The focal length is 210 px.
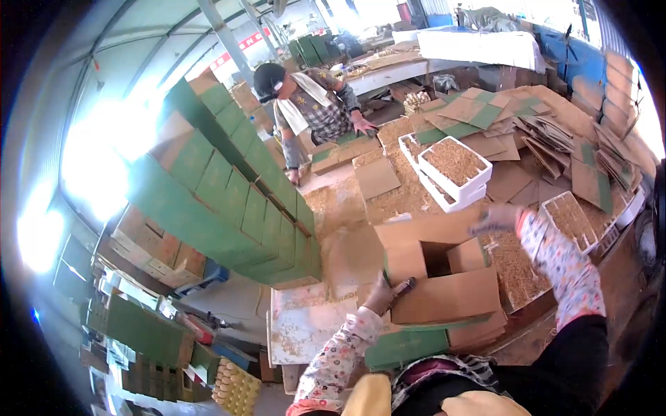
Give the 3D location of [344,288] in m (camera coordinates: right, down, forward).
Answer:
(-0.016, 0.301, 0.792)

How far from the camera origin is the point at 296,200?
95.6 cm

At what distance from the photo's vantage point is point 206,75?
1.707 feet

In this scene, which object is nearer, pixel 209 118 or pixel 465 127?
pixel 209 118

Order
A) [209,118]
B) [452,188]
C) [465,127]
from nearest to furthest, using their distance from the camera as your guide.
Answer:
[209,118] → [452,188] → [465,127]

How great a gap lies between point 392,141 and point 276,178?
0.690m

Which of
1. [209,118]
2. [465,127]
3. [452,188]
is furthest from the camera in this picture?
[465,127]

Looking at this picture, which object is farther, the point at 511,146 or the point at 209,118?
the point at 511,146

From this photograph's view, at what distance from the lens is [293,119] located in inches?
46.49

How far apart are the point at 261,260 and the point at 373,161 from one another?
747 mm

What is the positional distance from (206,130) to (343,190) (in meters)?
0.771

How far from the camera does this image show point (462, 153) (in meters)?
0.691

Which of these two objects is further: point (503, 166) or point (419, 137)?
point (419, 137)

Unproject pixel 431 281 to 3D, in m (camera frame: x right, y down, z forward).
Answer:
(0.180, 0.152, 0.418)

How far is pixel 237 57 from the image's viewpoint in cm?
107.4

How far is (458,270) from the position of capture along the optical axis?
1.471 ft

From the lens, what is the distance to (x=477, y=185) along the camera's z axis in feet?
2.143

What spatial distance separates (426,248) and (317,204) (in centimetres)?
76.5

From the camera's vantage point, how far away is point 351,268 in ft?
2.776

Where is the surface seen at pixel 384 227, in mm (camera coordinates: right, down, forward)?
(88, 39, 513)

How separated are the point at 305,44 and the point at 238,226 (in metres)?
5.362

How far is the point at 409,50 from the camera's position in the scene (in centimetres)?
275.2

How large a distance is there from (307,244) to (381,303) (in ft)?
1.768
